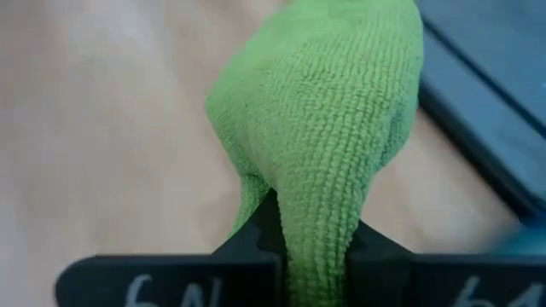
More than 0.2 meters between the camera and the spot at [400, 230]?
yes
How far is the spot at [156, 12] from me, looking through this camera (metres)? Just the number.
0.369
Is the spot at [485, 141] further back in the scene than the spot at [268, 95]?
yes
